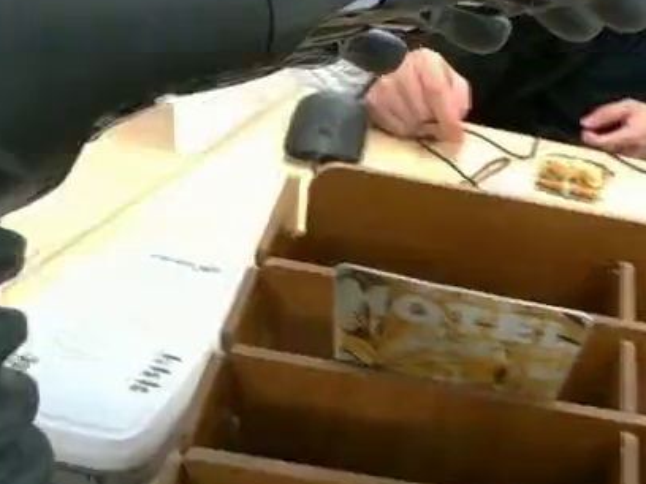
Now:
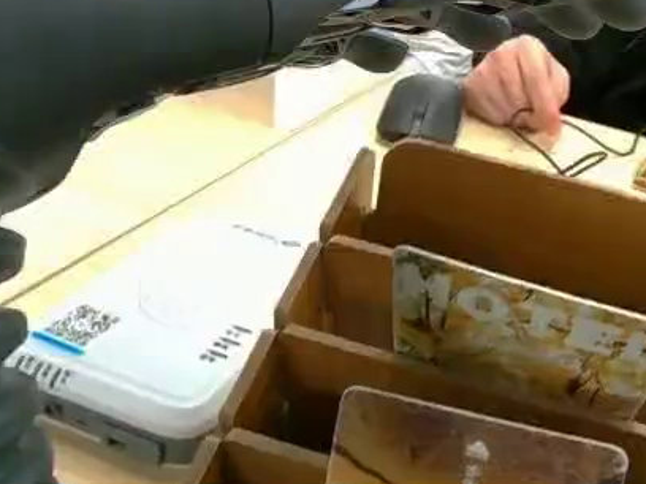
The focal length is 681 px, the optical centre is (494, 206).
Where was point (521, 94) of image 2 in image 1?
[424, 105]
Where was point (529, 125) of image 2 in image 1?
[434, 136]
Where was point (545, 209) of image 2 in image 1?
[462, 220]
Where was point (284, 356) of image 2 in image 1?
[234, 374]
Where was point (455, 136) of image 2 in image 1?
[362, 150]
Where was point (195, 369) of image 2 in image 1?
[127, 400]
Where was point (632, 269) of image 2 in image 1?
[543, 267]
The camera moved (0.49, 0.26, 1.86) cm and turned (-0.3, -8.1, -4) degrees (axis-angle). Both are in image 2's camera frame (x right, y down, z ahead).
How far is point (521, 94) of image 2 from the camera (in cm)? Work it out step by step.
Match in image 1: (424, 105)
Lens distortion: small
With the camera's turn undone = (424, 105) rotated by (0.3, 8.1, 4) degrees = (528, 100)
Shift in x = 528 − 521 = 7 px, too small to triangulate
Estimated depth ≈ 52.7 cm
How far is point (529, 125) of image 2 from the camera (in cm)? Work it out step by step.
Match in image 1: (434, 136)
Lens distortion: small
With the camera's turn undone = (434, 136) rotated by (0.3, 8.1, 4) degrees = (536, 132)
Shift in x = 536 − 529 = 7 px, too small to triangulate
Estimated depth ≈ 54.8 cm
